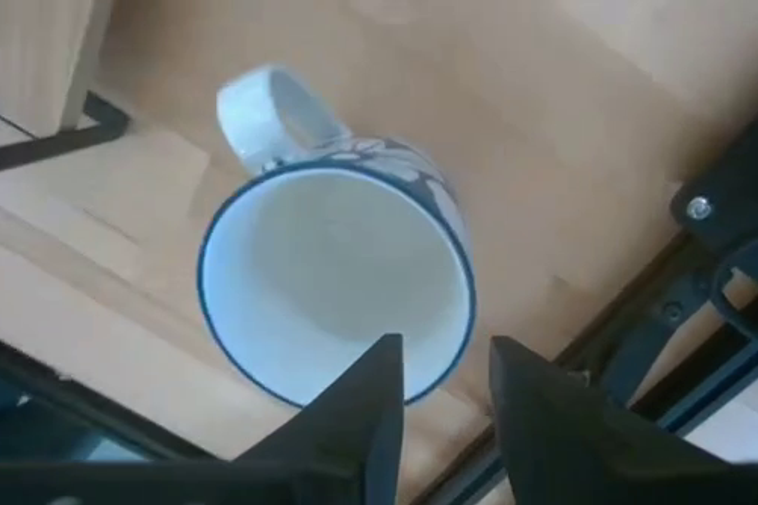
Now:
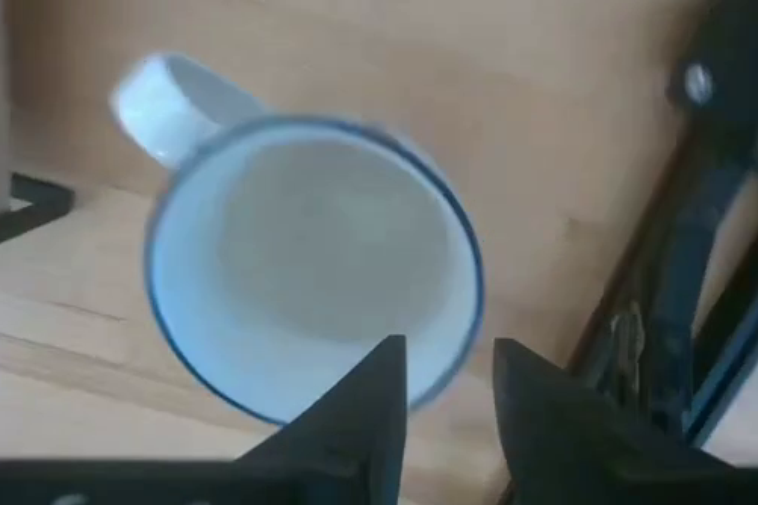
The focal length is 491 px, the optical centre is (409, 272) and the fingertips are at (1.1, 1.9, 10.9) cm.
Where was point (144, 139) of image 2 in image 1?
[230, 134]
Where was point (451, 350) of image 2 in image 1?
[440, 366]
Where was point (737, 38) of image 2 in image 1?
[741, 180]
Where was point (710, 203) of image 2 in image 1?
[676, 305]
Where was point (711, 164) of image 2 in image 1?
[688, 272]
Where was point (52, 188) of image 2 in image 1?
[114, 111]
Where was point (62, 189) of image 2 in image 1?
[122, 115]
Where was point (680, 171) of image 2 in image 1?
[660, 269]
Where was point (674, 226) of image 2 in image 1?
[641, 314]
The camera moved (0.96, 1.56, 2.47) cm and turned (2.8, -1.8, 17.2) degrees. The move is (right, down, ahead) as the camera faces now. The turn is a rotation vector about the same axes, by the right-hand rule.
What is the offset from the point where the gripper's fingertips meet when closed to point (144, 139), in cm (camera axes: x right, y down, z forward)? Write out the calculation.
Same point in image 1: (230, 134)
Lens distortion: small
With the camera's turn undone = (230, 134) rotated by (-2.8, 1.8, -17.2) degrees = (220, 216)
Parallax in y = 216 - 139 = 77 px
Pixels from centre = 216 - 272 = -56 px
Depth = (focal length · move down - pixels from centre · move ahead) / parallax = (491 · 1.56 - (-56) · 2.47) / 77 = (765.96 - (-138.32)) / 77 = 904.28 / 77 = 11.7 cm
Right of the camera = (x - centre x) · depth / focal length = (144 - 409) · 11.7 / 491 = -6.3 cm
Down from the camera = (y - centre y) · depth / focal length = (139 - 272) · 11.7 / 491 = -3.2 cm
Offset = (right, down, depth) - fingertips = (-6.3, -3.2, 11.7) - (1.1, 1.9, 10.9) = (-7.4, -5.1, 0.8) cm
Is that point where the fingertips would close? no
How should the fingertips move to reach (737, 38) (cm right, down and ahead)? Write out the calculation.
Same point in image 1: (741, 180)
Lens distortion: small
With the camera's turn undone = (741, 180) rotated by (-2.8, 1.8, -17.2) degrees = (720, 106)
Parallax in y = 106 - 38 = 68 px
Pixels from centre = 106 - 272 = -166 px
Depth = (focal length · move down - pixels from centre · move ahead) / parallax = (491 · 1.56 - (-166) · 2.47) / 68 = (765.96 - (-410.02)) / 68 = 1175.98 / 68 = 17.3 cm
Right of the camera ≈ 11.7 cm
Down from the camera ≈ -8.4 cm
Offset = (right, down, depth) - fingertips = (11.7, -8.4, 17.3) - (1.1, 1.9, 10.9) = (10.6, -10.3, 6.4) cm
Is that point where the fingertips would close? no
